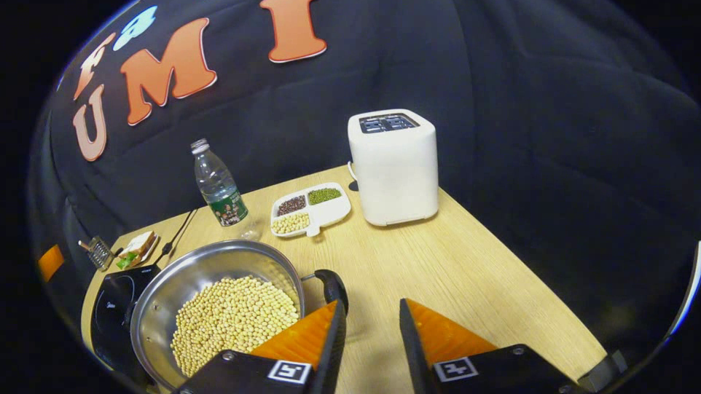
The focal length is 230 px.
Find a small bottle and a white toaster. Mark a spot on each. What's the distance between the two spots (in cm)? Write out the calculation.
Small bottle: pixel (213, 176), depth ~ 27.8 cm
White toaster: pixel (391, 136), depth ~ 26.1 cm
Offset in the image plane ~ 25.6 cm
Depth offset = 27.8 - 26.1 = 1.7 cm
Distance = sqrt(offset in the image plane**2 + depth offset**2) = sqrt(25.6**2 + 1.7**2) = 25.7 cm
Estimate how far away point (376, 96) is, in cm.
56.6
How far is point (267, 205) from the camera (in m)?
0.466
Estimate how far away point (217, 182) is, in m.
0.284
